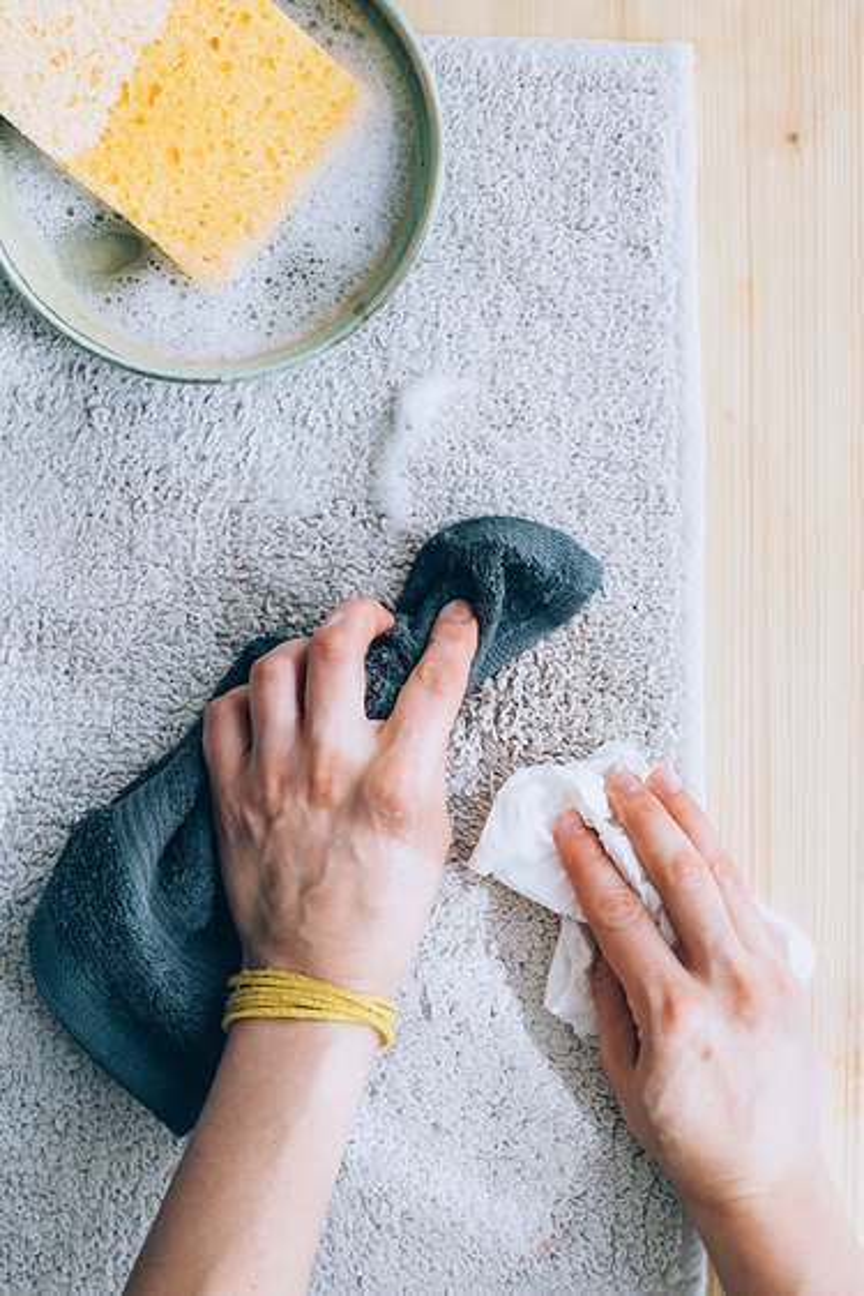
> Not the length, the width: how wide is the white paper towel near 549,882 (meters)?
0.106
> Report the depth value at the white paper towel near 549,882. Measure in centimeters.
88.6
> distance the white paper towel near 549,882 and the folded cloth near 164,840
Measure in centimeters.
15.7
